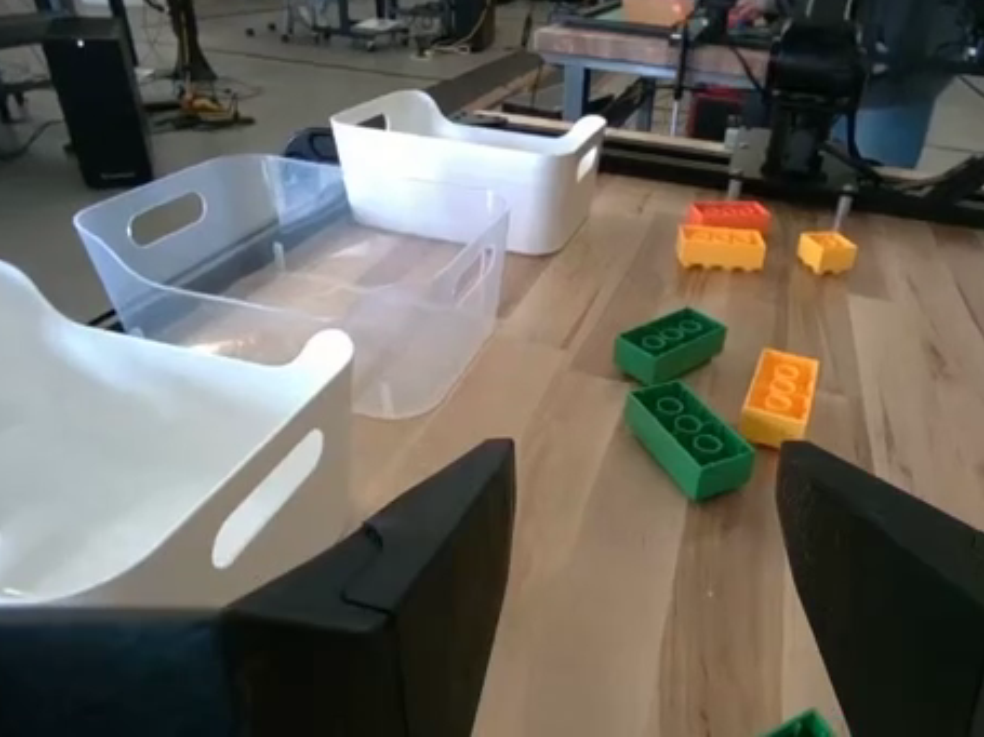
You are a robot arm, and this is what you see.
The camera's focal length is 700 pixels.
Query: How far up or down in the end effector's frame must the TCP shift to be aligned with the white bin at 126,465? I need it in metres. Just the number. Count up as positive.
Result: -0.097
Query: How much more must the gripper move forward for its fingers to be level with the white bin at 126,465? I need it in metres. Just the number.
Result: 0.177
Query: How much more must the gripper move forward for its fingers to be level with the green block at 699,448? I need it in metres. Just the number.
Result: 0.190
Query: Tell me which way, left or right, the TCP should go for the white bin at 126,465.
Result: left
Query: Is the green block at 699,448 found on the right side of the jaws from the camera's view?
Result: Yes.
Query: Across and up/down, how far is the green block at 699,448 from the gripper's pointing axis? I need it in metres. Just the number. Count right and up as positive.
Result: 0.037, -0.094
